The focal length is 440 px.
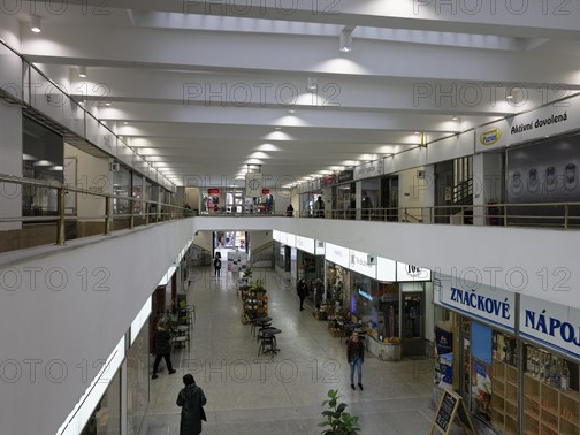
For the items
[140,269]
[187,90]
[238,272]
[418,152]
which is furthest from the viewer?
[238,272]

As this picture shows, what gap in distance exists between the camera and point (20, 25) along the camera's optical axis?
5.84 m

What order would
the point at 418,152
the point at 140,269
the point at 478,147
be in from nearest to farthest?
the point at 140,269 < the point at 478,147 < the point at 418,152

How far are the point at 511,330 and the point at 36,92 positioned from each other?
844 cm

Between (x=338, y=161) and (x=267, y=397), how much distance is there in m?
12.1

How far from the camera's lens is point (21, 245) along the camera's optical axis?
4116 mm

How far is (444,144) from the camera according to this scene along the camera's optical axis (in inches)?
501

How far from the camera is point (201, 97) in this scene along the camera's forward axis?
8.44 m

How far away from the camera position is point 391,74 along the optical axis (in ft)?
22.7

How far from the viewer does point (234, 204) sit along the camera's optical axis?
39.0 meters

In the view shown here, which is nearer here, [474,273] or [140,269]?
[140,269]

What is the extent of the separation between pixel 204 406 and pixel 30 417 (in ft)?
25.1

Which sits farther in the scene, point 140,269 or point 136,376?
point 136,376

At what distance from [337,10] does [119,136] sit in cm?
954

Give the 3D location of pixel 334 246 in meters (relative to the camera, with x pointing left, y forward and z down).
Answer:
(-1.75, 17.18, 1.16)

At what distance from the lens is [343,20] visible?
16.4ft

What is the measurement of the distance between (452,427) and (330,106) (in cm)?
693

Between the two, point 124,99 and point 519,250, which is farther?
point 124,99

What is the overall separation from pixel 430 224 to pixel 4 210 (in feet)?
22.9

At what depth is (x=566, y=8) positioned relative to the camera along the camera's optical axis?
5.25 m

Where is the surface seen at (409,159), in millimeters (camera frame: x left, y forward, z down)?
(-4208, 15325, -2051)

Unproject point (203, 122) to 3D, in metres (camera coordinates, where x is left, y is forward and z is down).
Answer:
(2.12, 10.66, -2.32)

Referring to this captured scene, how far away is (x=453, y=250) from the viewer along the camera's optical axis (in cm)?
766
